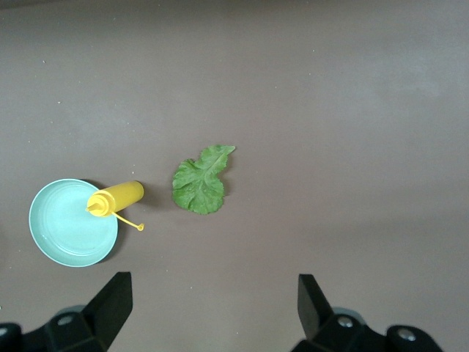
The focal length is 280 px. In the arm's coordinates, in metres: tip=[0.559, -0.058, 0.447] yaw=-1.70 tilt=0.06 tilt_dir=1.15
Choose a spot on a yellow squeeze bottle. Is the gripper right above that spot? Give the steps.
Yellow squeeze bottle: at (108, 201)
Going straight down, the gripper lands at: (241, 184)
Offset right in the image ≈ -0.219 m
Offset up in the image ≈ -0.008 m
Image right, in the arm's axes = (cos(yaw), sin(yaw)) = (cos(-1.70), sin(-1.70)) = (-0.129, -0.992)
Image up, in the arm's axes = (-sin(yaw), cos(yaw)) = (0.992, -0.129)
Move = offset right * image right + offset up * image up = -0.219 * (-0.129, -0.992) + (-0.008) * (0.992, -0.129) = (0.020, 0.218) m
Goal = tip + move = (0.559, -0.058) + (0.020, 0.218) = (0.579, 0.160) m
Length of the move = sqrt(0.020^2 + 0.218^2) = 0.219 m
Lined up (within 0.02 m)? 0.219 >= 0.02, so no
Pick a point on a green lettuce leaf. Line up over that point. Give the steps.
Green lettuce leaf: at (198, 188)
Going straight down, the gripper lands at: (241, 184)
Offset right in the image ≈ -0.091 m
Offset up in the image ≈ -0.007 m
Image right, in the arm's axes = (cos(yaw), sin(yaw)) = (cos(-1.70), sin(-1.70)) = (-0.129, -0.992)
Image up, in the arm's axes = (-sin(yaw), cos(yaw)) = (0.992, -0.129)
Move = offset right * image right + offset up * image up = -0.091 * (-0.129, -0.992) + (-0.007) * (0.992, -0.129) = (0.005, 0.091) m
Goal = tip + move = (0.559, -0.058) + (0.005, 0.091) = (0.564, 0.033) m
Length of the move = sqrt(0.005^2 + 0.091^2) = 0.091 m
Already lined up (within 0.02 m)? 0.091 >= 0.02, so no
